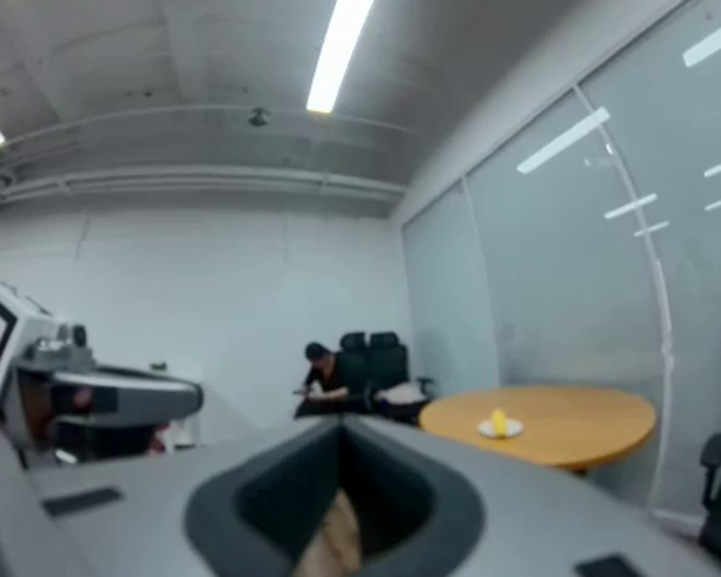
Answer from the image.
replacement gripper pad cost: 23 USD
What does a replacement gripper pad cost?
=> A replacement gripper pad costs 23 USD.
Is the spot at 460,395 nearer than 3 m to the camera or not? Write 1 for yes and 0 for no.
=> 1
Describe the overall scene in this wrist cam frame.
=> It's an indoor room with white walls, frosted glass panels on the right and a strip light on the ceiling. A round wooden table stands by the glass, and a person in dark clothes and a cap sits near black office chairs at the back. Grey and black robot hardware fills the foreground and the left edge.
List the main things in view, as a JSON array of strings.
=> ["round wooden table", "white plate", "yellow object on plate", "seated person", "black office chairs", "frosted glass panels", "ceiling light", "ceiling pipes", "grey and black robot hardware"]
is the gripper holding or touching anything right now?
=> Nothing that I can clearly see
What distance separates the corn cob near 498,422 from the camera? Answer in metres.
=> approx. 0.77 m
